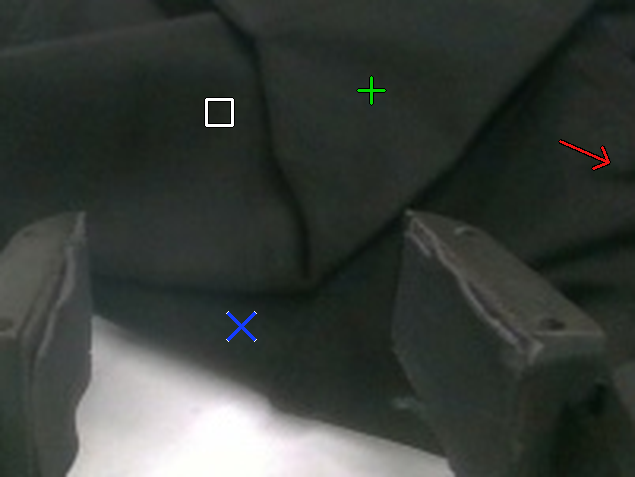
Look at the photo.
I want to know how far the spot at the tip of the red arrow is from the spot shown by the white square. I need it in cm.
7.4

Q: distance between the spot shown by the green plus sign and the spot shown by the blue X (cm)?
5.0

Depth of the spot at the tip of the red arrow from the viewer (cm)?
14.2

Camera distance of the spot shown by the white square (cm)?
12.5

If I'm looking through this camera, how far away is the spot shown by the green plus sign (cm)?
13.2

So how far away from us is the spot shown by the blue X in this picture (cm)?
11.8

